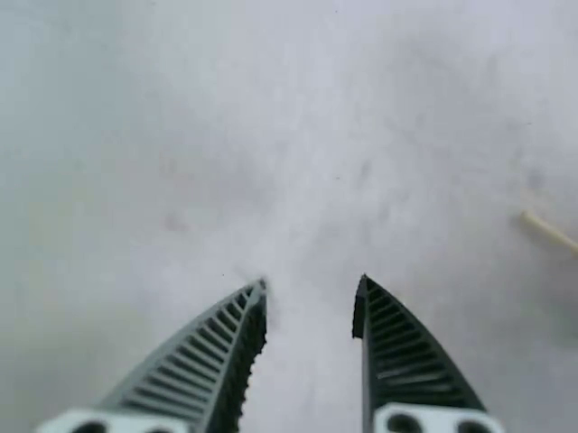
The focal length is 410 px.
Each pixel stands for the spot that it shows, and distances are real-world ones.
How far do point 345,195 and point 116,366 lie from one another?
12.3 cm

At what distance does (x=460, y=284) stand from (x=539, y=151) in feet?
0.214

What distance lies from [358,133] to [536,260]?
3.58 inches

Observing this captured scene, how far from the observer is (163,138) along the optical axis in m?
0.175

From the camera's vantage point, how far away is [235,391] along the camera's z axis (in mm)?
93

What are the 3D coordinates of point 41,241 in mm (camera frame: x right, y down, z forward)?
(-103, 13, 178)

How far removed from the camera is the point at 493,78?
0.172 m

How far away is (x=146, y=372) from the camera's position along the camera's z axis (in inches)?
3.44

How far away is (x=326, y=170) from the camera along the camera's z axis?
174 mm

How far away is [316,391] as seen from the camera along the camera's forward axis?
0.582ft

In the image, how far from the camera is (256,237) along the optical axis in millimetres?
175

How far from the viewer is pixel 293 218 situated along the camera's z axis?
17.4 centimetres

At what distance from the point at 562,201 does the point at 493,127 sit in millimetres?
42

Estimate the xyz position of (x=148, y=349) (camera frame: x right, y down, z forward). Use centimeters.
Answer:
(-5.7, 5.9, 17.7)

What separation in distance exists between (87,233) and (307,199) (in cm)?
9.6

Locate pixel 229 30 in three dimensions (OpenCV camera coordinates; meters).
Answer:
(-0.021, -0.077, 0.175)

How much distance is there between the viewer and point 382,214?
17.4cm

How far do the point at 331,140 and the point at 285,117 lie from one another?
0.022 meters
